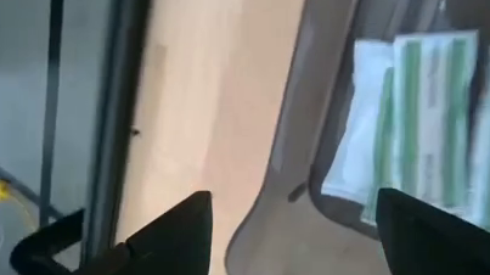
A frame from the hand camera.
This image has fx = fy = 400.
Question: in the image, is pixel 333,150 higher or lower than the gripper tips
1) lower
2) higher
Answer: 2

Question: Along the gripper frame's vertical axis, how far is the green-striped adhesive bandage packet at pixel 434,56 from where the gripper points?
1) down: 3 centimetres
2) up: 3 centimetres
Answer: 2

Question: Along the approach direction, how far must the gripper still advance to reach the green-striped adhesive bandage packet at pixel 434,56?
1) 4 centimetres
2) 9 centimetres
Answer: 2

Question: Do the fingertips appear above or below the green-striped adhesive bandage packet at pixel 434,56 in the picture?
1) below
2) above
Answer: 1

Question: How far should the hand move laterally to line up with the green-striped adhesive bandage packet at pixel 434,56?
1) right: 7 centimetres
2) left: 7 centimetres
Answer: 1

